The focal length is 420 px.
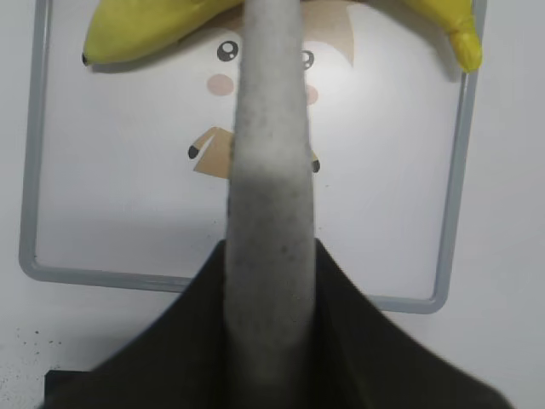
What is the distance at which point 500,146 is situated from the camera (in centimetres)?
22.7

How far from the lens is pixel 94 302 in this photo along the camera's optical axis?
22.9 centimetres

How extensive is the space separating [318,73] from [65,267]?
0.545ft

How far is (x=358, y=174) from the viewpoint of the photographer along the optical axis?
22.2 cm

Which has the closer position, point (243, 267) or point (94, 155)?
point (243, 267)

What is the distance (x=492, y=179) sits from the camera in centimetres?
22.8

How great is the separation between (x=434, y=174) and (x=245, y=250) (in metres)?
0.171

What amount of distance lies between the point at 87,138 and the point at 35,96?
3.3 centimetres

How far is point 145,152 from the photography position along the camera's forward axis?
0.217 metres

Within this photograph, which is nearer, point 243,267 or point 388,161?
point 243,267

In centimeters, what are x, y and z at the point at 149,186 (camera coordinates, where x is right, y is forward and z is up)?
(-6.5, 21.8, 0.1)

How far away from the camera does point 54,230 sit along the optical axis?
0.717ft

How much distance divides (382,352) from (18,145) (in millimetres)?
217

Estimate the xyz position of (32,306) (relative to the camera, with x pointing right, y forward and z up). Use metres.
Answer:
(-0.130, 0.227, -0.063)

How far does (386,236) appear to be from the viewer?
0.743 feet

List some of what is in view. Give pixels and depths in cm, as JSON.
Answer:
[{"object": "handle", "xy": [271, 128], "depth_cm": 7.8}]

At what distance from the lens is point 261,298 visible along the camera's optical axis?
8.0 cm
